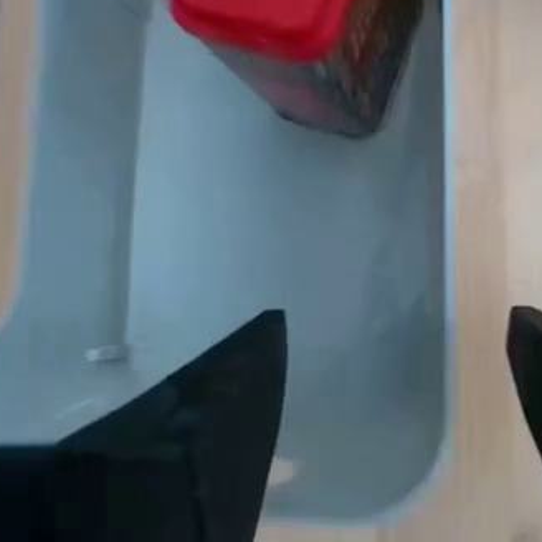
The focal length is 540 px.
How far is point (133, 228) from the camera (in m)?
0.226
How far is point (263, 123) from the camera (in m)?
0.220
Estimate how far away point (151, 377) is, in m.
0.219
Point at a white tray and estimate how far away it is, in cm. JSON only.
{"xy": [215, 213], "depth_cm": 22.0}
